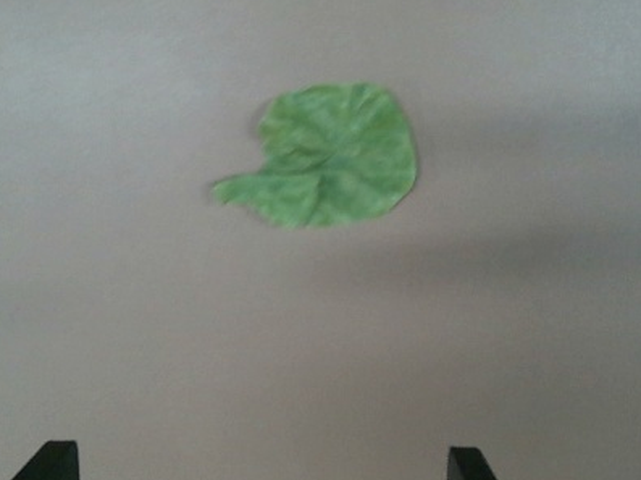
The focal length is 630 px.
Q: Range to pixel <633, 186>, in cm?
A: About 46.8 centimeters from the camera.
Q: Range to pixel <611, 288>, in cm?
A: About 48.3 centimeters from the camera.
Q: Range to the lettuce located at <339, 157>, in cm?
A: About 45.3 centimeters from the camera.
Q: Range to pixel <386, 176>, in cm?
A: About 45.7 centimeters from the camera.
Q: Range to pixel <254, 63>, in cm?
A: About 44.2 centimeters from the camera.
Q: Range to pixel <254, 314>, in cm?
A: About 47.7 centimeters from the camera.
